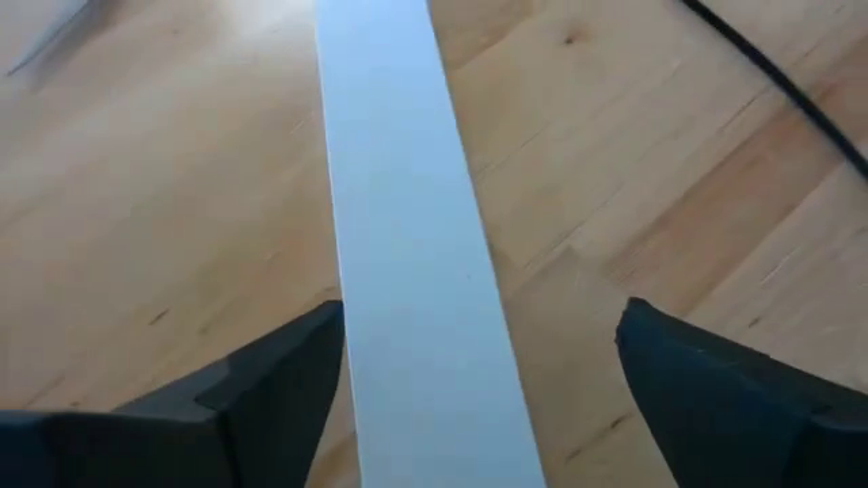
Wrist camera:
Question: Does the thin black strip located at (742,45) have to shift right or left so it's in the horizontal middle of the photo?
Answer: left

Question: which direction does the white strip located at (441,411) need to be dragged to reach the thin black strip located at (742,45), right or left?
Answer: right

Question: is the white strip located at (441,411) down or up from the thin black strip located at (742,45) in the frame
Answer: down

